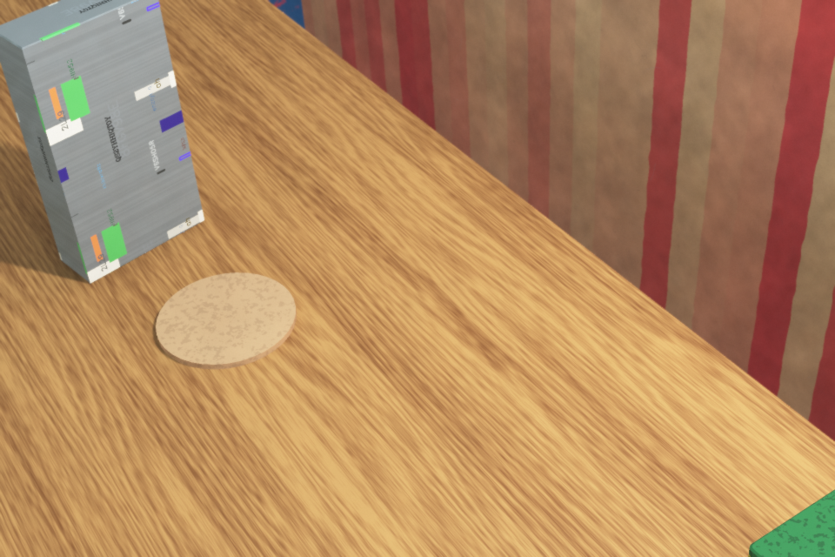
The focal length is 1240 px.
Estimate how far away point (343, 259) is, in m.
0.830
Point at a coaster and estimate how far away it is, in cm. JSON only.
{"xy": [226, 320], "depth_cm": 78.2}
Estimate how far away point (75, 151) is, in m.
0.772
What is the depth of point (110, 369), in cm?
75.9
